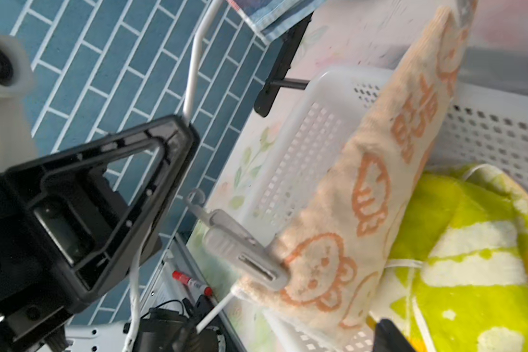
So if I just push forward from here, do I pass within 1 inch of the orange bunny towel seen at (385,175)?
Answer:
no
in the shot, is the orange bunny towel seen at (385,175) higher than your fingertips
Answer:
Yes.
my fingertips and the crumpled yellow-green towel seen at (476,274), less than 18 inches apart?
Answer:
yes
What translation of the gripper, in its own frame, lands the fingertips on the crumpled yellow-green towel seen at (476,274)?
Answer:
6.2 inches to the right, 4.4 inches down, 5.1 inches forward.
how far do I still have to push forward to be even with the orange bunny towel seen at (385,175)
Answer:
Approximately 4.6 inches.
